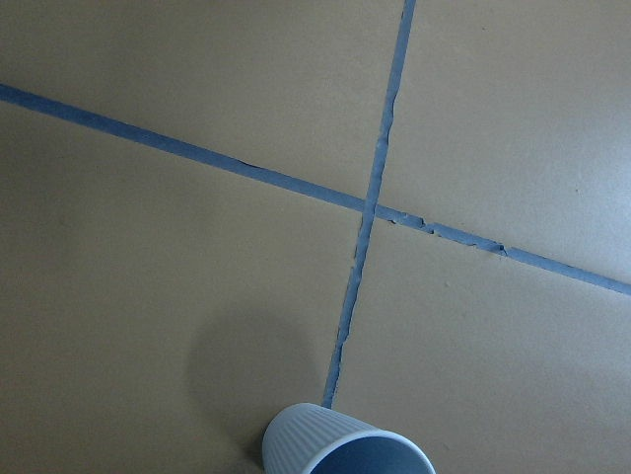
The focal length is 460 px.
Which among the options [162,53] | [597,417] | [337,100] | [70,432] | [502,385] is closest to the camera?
[70,432]

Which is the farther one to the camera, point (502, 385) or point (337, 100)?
point (502, 385)

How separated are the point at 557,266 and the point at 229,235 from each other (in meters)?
0.29

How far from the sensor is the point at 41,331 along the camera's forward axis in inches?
10.83

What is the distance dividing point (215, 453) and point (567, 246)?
343 mm

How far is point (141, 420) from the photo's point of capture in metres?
0.29

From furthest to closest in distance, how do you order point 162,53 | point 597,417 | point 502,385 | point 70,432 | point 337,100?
point 597,417 → point 502,385 → point 337,100 → point 162,53 → point 70,432

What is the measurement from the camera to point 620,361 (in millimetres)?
428

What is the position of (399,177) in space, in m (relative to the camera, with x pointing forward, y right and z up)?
(0.364, 0.066, 0.049)

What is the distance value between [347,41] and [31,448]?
34.8 centimetres

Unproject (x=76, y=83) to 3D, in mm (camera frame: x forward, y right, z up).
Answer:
(291, -152, 99)

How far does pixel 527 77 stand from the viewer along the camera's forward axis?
41.4cm

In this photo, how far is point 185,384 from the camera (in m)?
0.30

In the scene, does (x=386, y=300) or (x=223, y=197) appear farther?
(x=386, y=300)

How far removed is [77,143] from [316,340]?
0.675 ft

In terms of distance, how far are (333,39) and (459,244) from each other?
7.51 inches

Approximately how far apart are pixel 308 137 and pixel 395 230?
0.323ft

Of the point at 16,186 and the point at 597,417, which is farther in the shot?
the point at 597,417

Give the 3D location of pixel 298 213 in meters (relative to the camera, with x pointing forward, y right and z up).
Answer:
(0.333, -0.013, 0.019)

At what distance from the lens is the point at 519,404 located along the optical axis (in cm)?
38.6

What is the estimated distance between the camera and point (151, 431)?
0.955 ft

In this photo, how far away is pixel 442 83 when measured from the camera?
383 millimetres

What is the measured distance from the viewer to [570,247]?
41.7 cm
